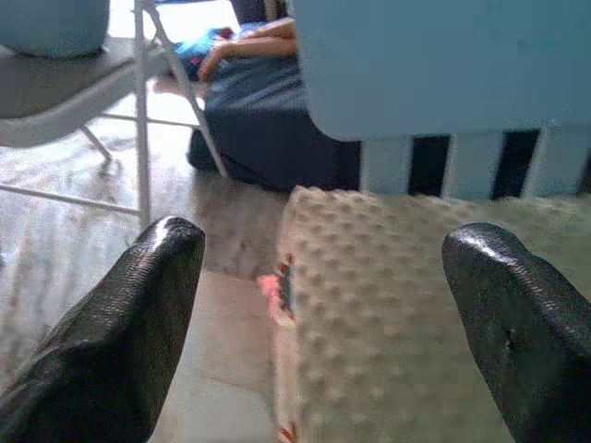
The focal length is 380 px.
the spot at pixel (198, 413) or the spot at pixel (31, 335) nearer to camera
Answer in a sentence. In this photo, of the spot at pixel (198, 413) and the spot at pixel (31, 335), the one closer to the camera is the spot at pixel (198, 413).
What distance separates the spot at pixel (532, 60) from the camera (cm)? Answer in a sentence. The estimated depth of the spot at pixel (532, 60) from the camera is 30.6 centimeters.
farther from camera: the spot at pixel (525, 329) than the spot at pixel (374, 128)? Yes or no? no
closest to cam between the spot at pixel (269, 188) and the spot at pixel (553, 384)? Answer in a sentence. When the spot at pixel (269, 188) and the spot at pixel (553, 384) are compared by distance to the camera, the closer is the spot at pixel (553, 384).
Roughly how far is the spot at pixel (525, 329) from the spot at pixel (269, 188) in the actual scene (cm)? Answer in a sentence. Going straight from the spot at pixel (525, 329) to the spot at pixel (269, 188) covers 89.6 centimeters.
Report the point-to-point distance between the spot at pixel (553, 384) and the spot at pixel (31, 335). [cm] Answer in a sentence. A straight line from the spot at pixel (553, 384) to the spot at pixel (31, 335) would be 89.5 centimeters long.
